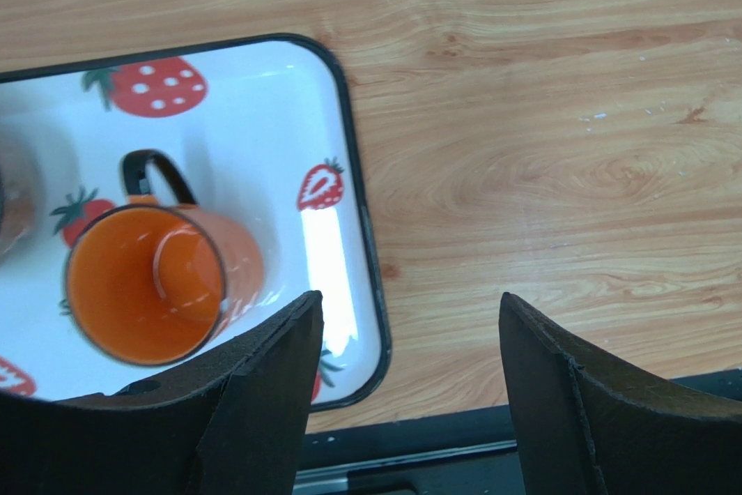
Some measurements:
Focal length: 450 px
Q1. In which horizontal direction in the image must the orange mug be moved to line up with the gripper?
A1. right

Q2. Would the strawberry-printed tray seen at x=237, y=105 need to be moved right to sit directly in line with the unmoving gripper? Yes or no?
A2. yes

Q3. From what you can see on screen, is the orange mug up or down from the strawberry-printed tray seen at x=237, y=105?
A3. down

